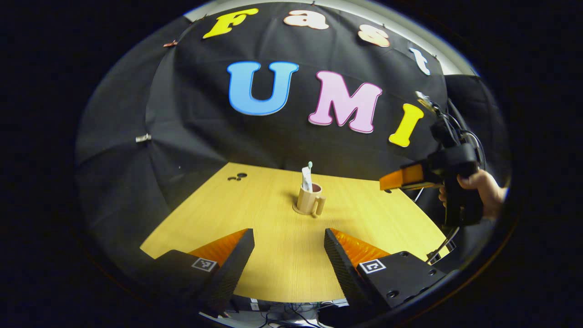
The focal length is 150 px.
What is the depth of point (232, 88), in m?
0.546
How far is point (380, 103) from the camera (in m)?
0.591
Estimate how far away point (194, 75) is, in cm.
47.5
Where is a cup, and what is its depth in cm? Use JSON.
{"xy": [308, 198], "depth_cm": 47.5}
